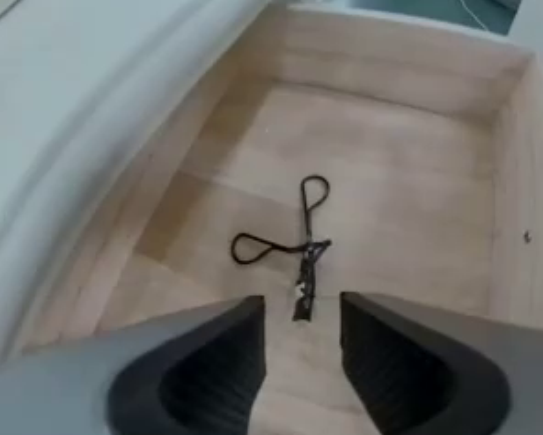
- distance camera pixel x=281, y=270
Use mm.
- 207 mm.
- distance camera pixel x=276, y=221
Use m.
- 0.222 m.
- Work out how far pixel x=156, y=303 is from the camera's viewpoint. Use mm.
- 215 mm.
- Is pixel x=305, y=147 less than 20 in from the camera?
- Yes.
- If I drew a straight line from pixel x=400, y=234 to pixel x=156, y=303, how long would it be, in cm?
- 19.5 cm.
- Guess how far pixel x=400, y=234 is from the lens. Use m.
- 0.193 m.
